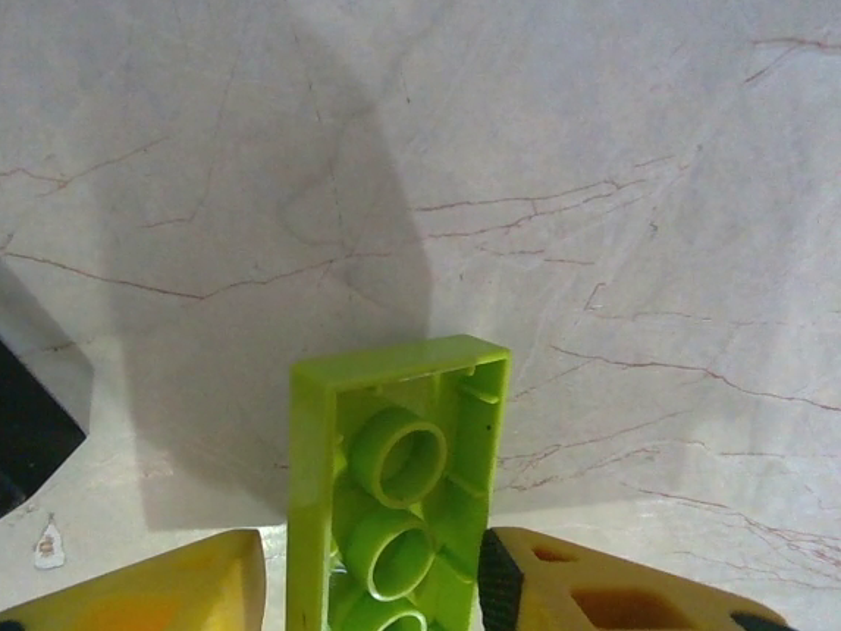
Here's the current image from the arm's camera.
[request] What's the left-right and up-down distance between where the gripper is pointing and the lime-green rectangular plastic brick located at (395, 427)?
(A) right: 0.1 inches, down: 1.1 inches (B) right: 0.1 inches, up: 1.1 inches
[reply] B
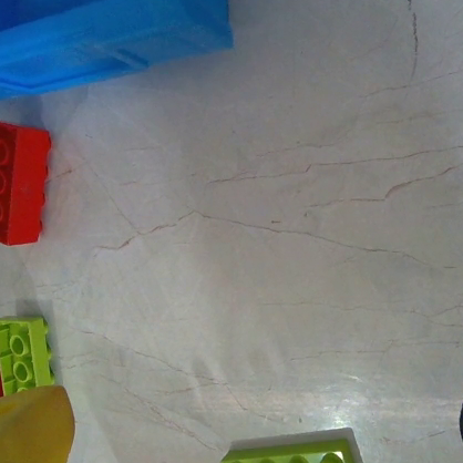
[request] What's the left-right and up-down distance between where the gripper is pointing and the red lego located at (13, 153)?
(A) left: 5.2 inches, up: 0.6 inches (B) right: 5.2 inches, up: 0.6 inches
[reply] A
